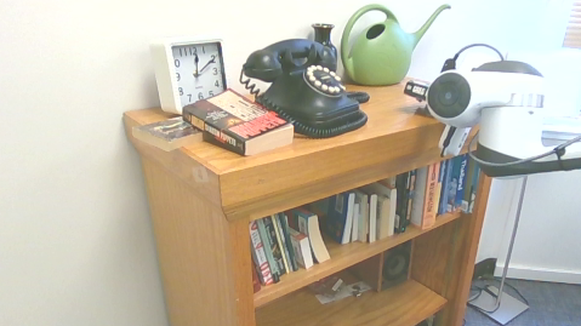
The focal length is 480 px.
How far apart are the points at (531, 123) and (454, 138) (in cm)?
19.4
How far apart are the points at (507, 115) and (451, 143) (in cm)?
18.7
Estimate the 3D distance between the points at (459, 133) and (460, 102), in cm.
18.7
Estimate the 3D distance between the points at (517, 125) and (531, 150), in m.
0.044
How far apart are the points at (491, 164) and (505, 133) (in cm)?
5.0
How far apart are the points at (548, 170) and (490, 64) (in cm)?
18.7
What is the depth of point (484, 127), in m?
0.763
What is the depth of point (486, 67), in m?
0.747
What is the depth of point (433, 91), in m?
0.746
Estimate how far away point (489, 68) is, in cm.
74.3
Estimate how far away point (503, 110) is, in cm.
73.3
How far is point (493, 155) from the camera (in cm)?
75.2
